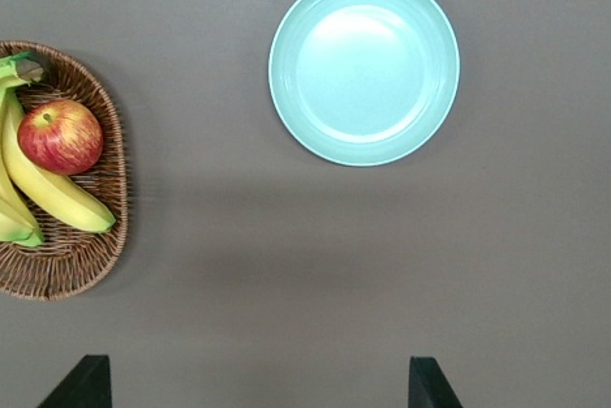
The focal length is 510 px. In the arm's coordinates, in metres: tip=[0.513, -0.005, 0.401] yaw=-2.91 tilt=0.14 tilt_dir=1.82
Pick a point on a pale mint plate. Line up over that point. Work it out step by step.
Pale mint plate: at (365, 56)
Going straight down, the gripper lands at: (282, 148)
Gap right in the picture: about 0.090 m
Gap up in the picture: about 0.097 m
Picture right, in the arm's axes = (cos(yaw), sin(yaw)) = (cos(-2.91), sin(-2.91)) = (-0.973, -0.230)
Picture up, in the arm's axes = (-sin(yaw), cos(yaw)) = (0.230, -0.973)
Move = gap right * picture right + gap up * picture up = 0.090 * (-0.973, -0.230) + 0.097 * (0.230, -0.973) = (-0.065, -0.115) m
New position = tip + move = (0.513, -0.005) + (-0.065, -0.115) = (0.448, -0.120) m
Length of the move = sqrt((-0.065)^2 + (-0.115)^2) = 0.132 m
Lined up already (within 0.02 m)? 0.132 >= 0.02, so no
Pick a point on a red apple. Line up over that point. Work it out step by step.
Red apple: at (59, 134)
Going straight down, the gripper lands at: (282, 148)
Gap right in the picture: about -0.215 m
Gap up in the picture: about 0.030 m
Picture right, in the arm's axes = (cos(yaw), sin(yaw)) = (cos(-2.91), sin(-2.91)) = (-0.973, -0.230)
Picture up, in the arm's axes = (-sin(yaw), cos(yaw)) = (0.230, -0.973)
Move = gap right * picture right + gap up * picture up = -0.215 * (-0.973, -0.230) + 0.030 * (0.230, -0.973) = (0.216, 0.020) m
New position = tip + move = (0.513, -0.005) + (0.216, 0.020) = (0.729, 0.015) m
Length of the move = sqrt(0.216^2 + 0.020^2) = 0.217 m
Lined up already (within 0.02 m)? 0.217 >= 0.02, so no
